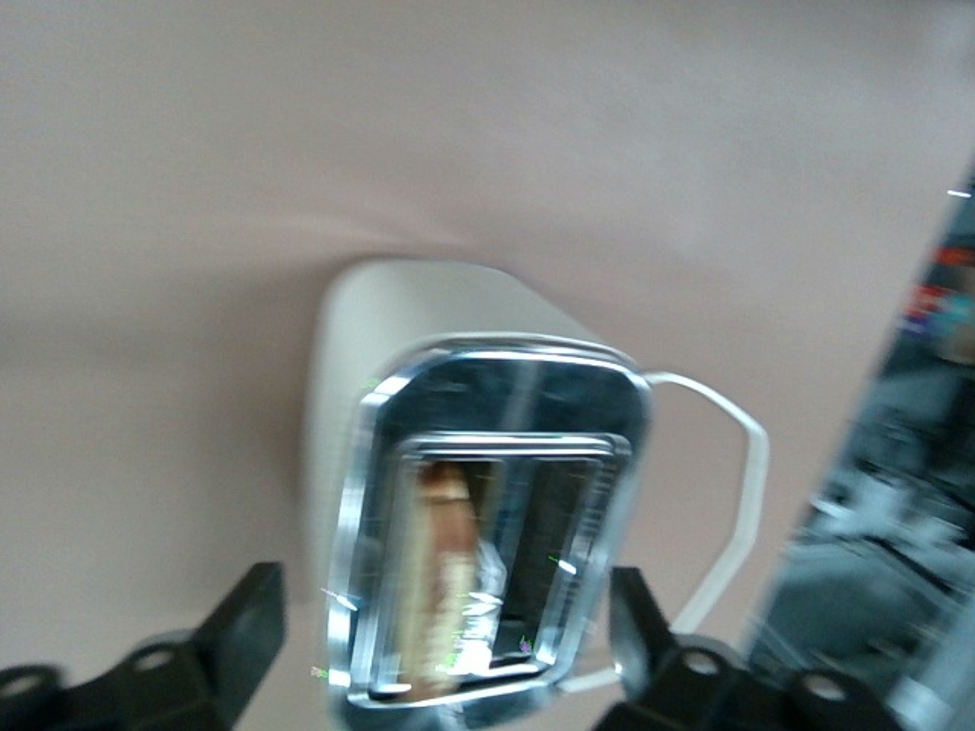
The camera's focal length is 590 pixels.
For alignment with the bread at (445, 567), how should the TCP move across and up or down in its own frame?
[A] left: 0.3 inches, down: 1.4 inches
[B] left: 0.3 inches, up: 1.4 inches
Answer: A
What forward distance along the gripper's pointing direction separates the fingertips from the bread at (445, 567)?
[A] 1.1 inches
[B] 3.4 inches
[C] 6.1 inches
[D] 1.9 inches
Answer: B
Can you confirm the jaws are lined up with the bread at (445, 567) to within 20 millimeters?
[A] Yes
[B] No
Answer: B
